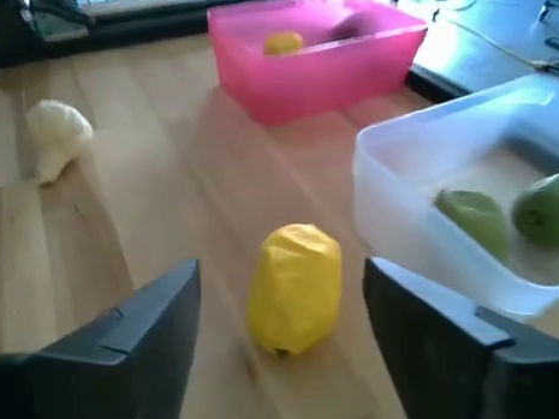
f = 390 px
How far into the scene is the lemon seen at x=293, y=285, counting from the camera? Don't use digits.

Eighteen centimetres.

Relative to the camera, is the spot at pixel x=222, y=16 nearer than the spot at pixel x=534, y=307?

No.

Which one is less deep in the scene, the spot at pixel x=271, y=276 or the spot at pixel x=195, y=215?

The spot at pixel x=271, y=276.

Between the spot at pixel x=554, y=36 and the spot at pixel x=214, y=148, which is further from where the shot was taken?

The spot at pixel x=554, y=36.

Give the depth of the spot at pixel x=429, y=183 relative to the camera. Don't use digits.

Thirty centimetres.

